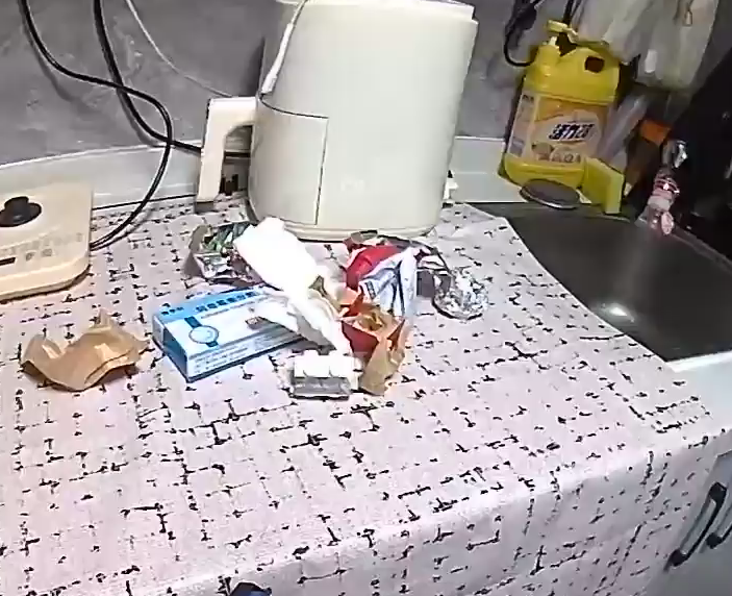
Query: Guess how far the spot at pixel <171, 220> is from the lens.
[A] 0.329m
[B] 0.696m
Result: B
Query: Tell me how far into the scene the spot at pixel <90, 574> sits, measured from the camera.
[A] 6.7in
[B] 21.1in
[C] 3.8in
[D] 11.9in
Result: D
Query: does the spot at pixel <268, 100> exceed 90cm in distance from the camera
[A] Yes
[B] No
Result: B
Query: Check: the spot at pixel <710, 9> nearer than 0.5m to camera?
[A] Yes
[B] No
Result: B
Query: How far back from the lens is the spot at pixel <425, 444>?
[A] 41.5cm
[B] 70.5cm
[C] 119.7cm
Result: A
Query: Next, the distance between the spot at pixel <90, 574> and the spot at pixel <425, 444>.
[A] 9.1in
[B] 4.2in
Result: A
